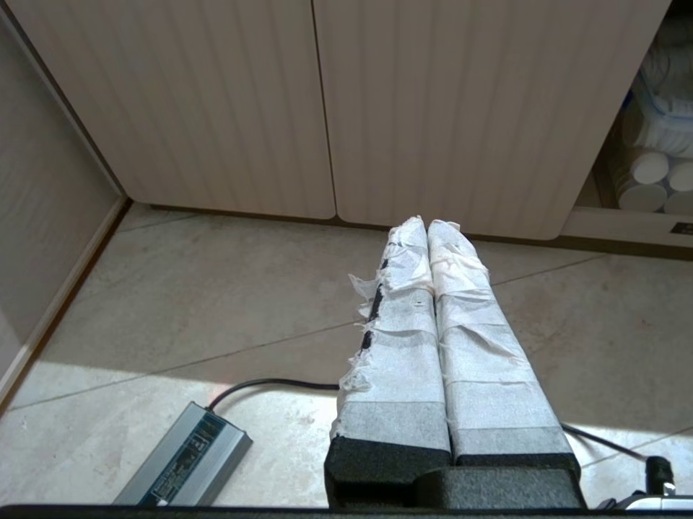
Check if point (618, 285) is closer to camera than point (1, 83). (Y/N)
N
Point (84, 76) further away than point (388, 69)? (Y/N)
Y
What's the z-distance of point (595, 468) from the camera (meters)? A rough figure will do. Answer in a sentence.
The camera is 0.67m from point (595, 468).
